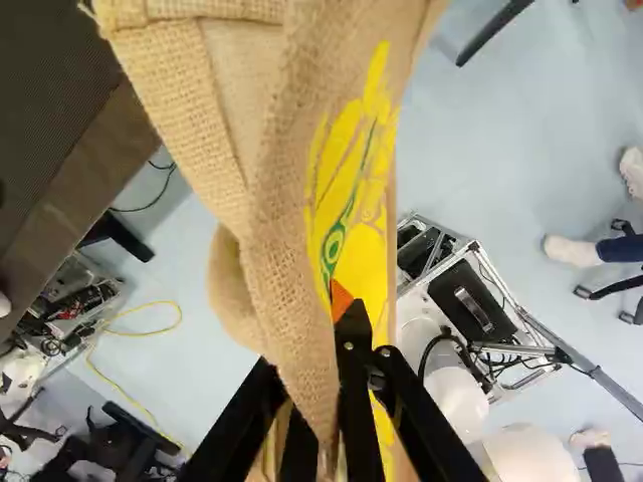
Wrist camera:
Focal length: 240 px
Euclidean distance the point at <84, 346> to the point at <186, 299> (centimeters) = 65.6
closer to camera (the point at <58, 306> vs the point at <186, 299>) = point at <58, 306>
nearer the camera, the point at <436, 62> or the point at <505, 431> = point at <505, 431>
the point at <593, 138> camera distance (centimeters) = 103.0
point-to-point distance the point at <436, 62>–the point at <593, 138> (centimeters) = 78.8
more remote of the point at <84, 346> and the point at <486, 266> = point at <84, 346>
